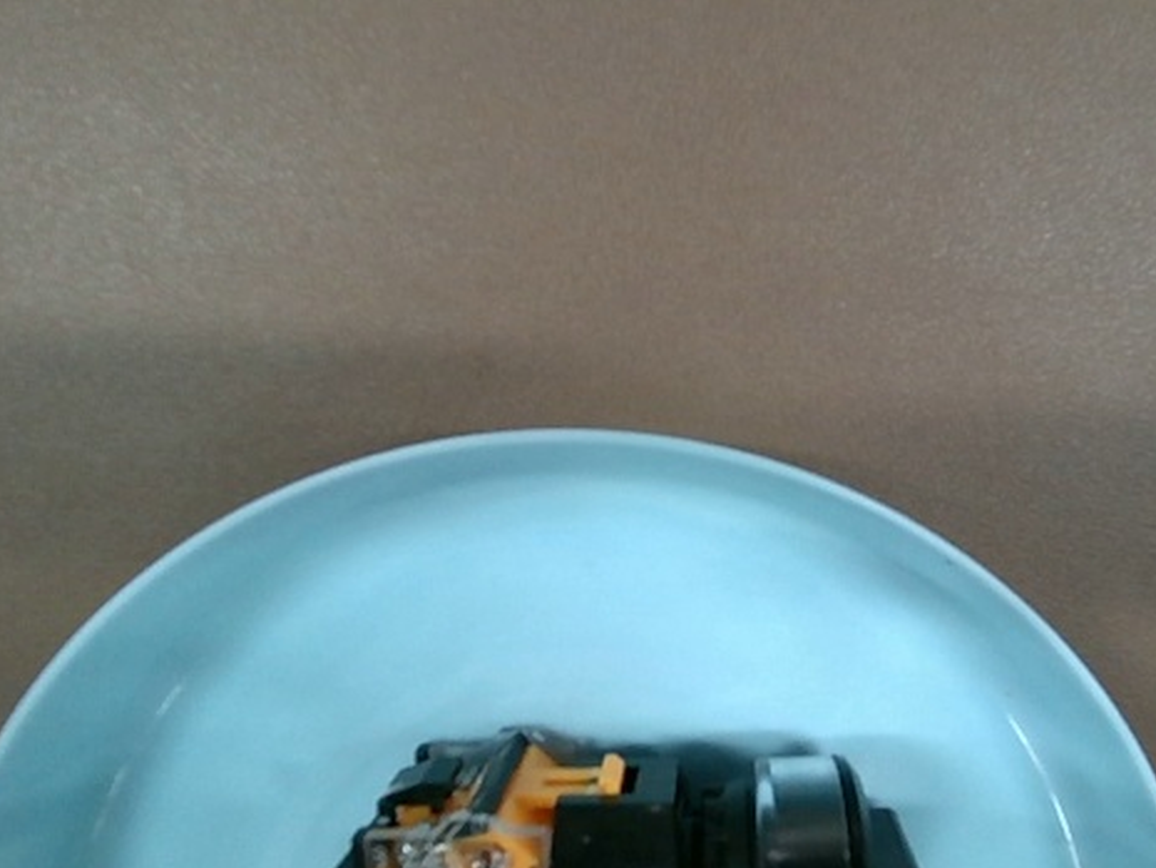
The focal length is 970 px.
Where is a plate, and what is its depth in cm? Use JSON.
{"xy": [195, 700], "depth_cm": 14.8}
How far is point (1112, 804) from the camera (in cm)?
14.2
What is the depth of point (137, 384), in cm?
14.6
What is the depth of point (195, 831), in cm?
15.3
